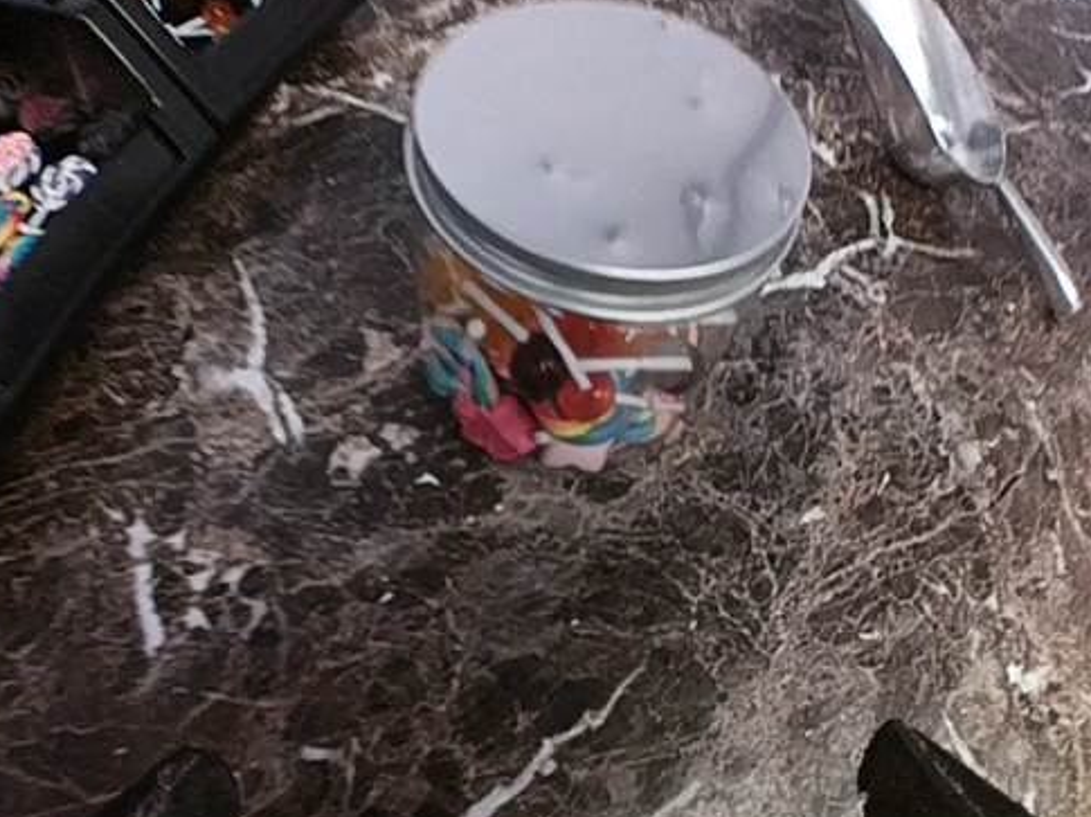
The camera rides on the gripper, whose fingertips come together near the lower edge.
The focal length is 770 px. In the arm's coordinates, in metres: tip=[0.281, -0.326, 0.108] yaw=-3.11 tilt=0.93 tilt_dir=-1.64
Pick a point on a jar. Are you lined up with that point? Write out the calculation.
Jar: pixel (610, 167)
Where the gripper would land if it went straight down: (498, 787)
Error right in the picture: about 0.012 m
Error up in the picture: about 0.108 m
Picture right, in the arm's axes = (cos(yaw), sin(yaw)) = (cos(-3.11), sin(-3.11)) = (-1.000, -0.032)
Picture up, in the arm's axes = (-sin(yaw), cos(yaw)) = (0.032, -1.000)
Move = error right * picture right + error up * picture up = 0.012 * (-1.000, -0.032) + 0.108 * (0.032, -1.000) = (-0.009, -0.108) m
Goal = tip + move = (0.281, -0.326) + (-0.009, -0.108) = (0.272, -0.434) m
Length of the move = sqrt((-0.009)^2 + (-0.108)^2) = 0.108 m
Lined up (within 0.02 m)? 0.108 >= 0.02, so no
